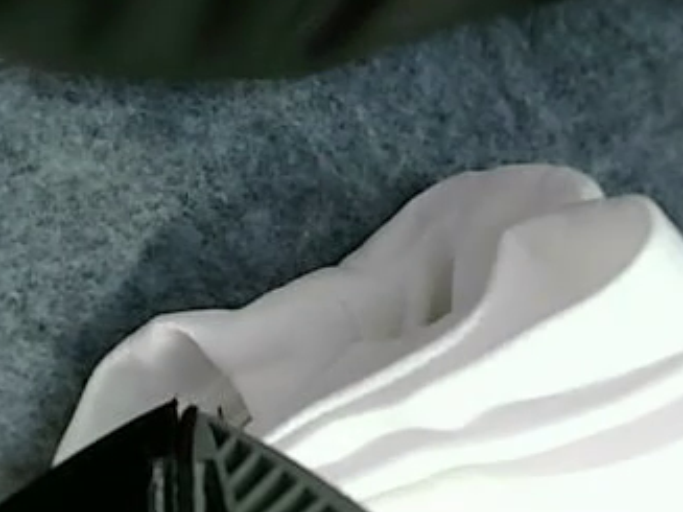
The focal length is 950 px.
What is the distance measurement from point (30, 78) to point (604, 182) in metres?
0.09

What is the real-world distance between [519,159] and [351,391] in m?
0.05

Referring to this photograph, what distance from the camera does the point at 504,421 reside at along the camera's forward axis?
14.7 centimetres

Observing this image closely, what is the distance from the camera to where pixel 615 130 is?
0.16m

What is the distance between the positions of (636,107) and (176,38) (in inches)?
2.97

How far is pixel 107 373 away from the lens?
143mm

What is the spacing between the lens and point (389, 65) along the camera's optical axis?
151 millimetres

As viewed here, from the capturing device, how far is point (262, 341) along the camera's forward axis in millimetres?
144

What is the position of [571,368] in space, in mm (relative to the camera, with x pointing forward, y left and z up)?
(147, -34, -17)

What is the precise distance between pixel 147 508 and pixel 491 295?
0.200ft

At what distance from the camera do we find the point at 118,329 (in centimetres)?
15.3

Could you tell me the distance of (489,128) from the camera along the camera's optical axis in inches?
6.20

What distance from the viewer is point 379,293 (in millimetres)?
149

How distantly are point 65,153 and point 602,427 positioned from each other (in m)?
0.09

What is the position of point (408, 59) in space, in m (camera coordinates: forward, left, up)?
(0.151, -0.010, 0.030)

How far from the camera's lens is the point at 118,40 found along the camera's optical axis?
0.447ft

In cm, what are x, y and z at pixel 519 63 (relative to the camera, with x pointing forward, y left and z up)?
(15.6, -2.8, 3.0)

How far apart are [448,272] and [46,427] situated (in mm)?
71
